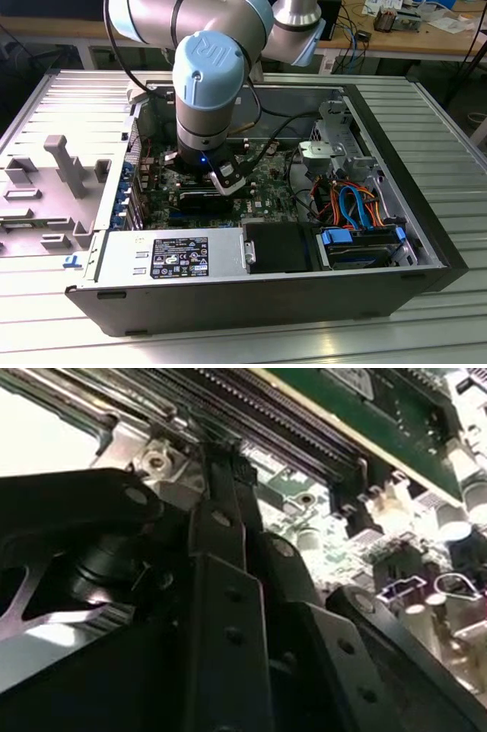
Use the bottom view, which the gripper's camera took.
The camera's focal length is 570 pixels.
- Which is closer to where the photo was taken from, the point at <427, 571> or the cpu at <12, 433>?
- Looks like the cpu at <12, 433>.
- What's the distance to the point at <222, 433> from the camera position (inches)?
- The point at <222, 433> sits about 5.9 inches away.
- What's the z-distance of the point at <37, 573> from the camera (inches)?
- Close to 3.8 inches.
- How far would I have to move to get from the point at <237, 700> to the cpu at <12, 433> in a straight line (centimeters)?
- It's about 10.2 centimeters.
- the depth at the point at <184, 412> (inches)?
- Estimated at 5.6 inches.
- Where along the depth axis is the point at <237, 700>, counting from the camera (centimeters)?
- About 7.5 centimeters from the camera.
